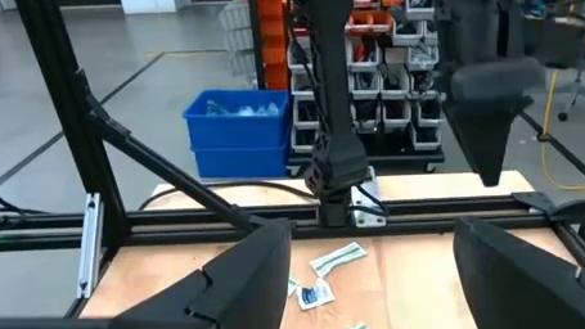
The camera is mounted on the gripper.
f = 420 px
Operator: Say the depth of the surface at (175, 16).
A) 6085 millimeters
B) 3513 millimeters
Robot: A
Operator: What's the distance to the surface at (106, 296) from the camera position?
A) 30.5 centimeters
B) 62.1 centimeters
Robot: B
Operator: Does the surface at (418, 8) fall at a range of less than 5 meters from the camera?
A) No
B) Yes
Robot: B
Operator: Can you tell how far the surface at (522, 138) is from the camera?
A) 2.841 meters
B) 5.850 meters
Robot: A
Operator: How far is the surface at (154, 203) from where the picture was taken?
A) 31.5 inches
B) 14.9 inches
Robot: A
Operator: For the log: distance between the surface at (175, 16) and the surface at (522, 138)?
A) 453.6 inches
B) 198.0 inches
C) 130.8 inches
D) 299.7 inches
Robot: B
